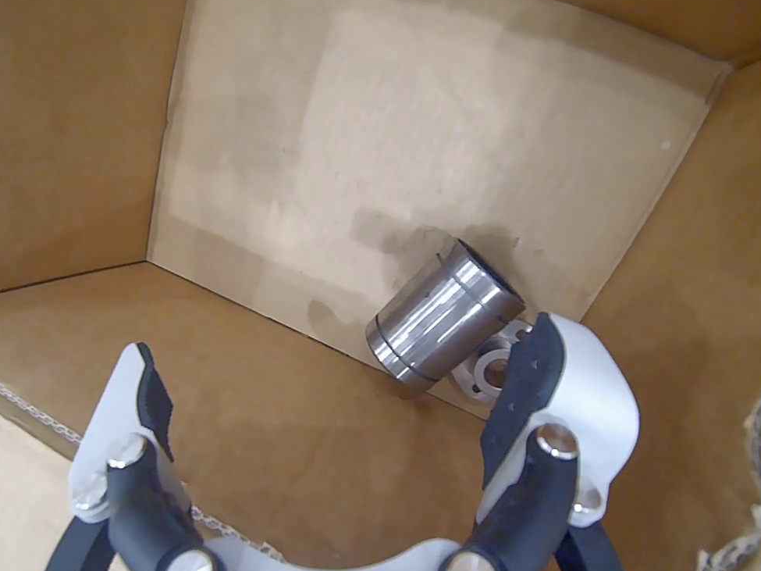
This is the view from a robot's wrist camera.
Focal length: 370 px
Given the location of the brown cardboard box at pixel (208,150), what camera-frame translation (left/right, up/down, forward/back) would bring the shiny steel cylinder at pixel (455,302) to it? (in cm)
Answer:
left: 14, then up: 10, then forward: 6
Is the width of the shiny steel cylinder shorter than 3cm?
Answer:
No.
